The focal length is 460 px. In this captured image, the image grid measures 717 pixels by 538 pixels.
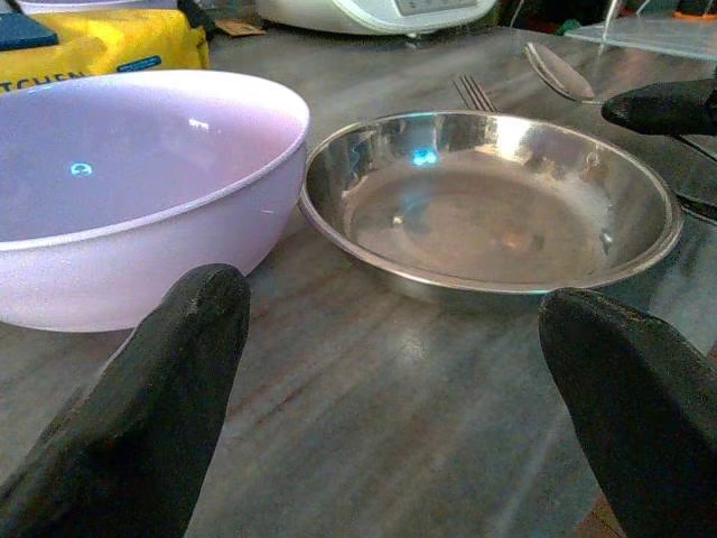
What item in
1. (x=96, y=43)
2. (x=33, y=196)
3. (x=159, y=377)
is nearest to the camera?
(x=159, y=377)

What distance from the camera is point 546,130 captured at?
0.244 meters

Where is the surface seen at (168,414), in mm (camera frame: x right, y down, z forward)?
(-27, 20, 63)

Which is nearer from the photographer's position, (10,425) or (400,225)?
(10,425)

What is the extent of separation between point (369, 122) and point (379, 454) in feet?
0.569

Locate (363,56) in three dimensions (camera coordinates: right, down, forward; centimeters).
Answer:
(0.2, -22.5, 48.1)

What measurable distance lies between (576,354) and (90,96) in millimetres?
217

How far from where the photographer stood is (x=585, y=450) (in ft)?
0.272

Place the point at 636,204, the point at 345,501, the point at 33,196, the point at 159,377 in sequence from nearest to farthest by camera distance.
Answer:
the point at 159,377 → the point at 345,501 → the point at 33,196 → the point at 636,204

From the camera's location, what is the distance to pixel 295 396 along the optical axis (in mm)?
142

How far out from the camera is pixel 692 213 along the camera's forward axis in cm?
22.4

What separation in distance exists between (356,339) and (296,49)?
0.442m

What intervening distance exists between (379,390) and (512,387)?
0.043 metres

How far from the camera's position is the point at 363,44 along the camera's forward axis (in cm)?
52.4

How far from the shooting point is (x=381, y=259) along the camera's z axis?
0.518 ft

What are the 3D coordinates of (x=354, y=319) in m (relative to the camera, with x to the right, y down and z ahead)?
(-0.002, 0.019, 0.168)

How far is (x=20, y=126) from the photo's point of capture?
18.0cm

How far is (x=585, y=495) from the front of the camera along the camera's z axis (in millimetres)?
120

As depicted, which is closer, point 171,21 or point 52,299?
point 52,299

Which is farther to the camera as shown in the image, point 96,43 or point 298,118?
point 96,43

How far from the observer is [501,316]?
169 millimetres

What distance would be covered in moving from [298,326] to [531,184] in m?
0.149
